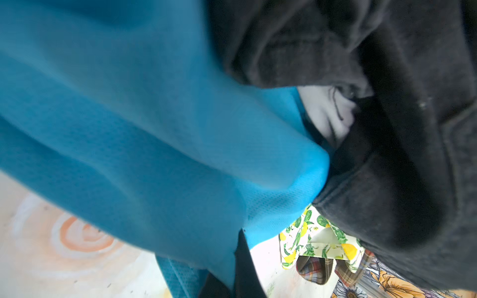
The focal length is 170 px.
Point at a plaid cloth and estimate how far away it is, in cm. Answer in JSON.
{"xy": [315, 271], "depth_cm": 27.3}
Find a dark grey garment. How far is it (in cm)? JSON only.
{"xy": [285, 42], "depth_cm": 5.4}
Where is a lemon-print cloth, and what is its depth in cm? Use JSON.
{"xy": [297, 245], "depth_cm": 24.8}
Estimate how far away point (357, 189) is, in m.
0.09
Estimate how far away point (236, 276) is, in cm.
6.2
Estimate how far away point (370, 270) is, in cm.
71.7
